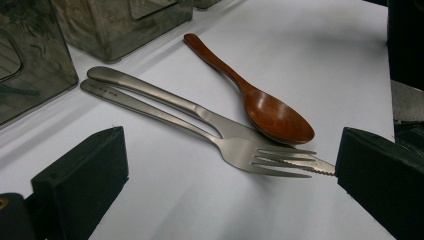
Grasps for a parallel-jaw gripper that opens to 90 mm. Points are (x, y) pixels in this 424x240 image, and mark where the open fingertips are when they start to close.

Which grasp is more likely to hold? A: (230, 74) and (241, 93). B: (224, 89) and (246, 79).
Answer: B

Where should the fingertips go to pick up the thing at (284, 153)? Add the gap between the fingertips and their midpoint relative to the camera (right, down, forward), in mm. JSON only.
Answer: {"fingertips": [[219, 84], [247, 78]], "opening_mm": 33, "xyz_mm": [22, -38, 216]}

